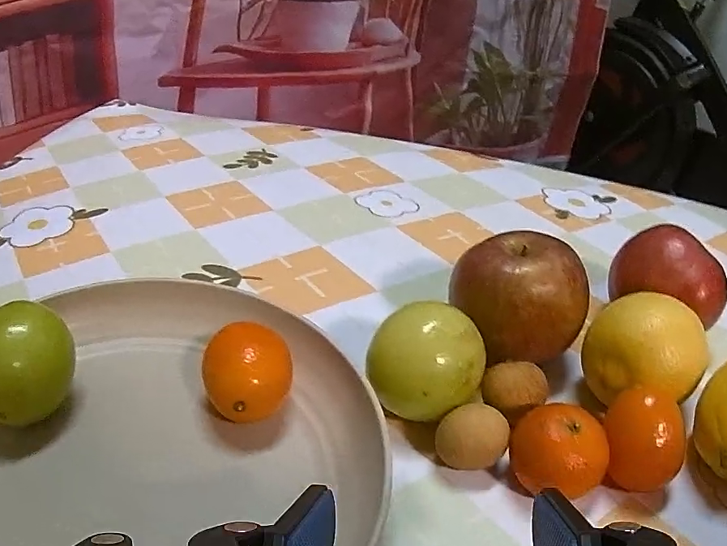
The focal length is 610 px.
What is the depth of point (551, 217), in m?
0.43
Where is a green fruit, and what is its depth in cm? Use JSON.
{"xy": [21, 352], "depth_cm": 18.7}
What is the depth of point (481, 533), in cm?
21.3
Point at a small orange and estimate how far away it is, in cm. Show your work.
Pixel: (246, 370)
Edges: (202, 371), (292, 371)
Size in the image = 292 - 202 = 90 px
Physical size ≈ 3.4 cm
Distance from the camera = focal length · physical size / size in the image = 610 · 3.4 / 90 = 23.0 cm
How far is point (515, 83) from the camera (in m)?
1.15
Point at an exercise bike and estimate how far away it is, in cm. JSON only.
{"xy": [638, 132], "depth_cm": 132.2}
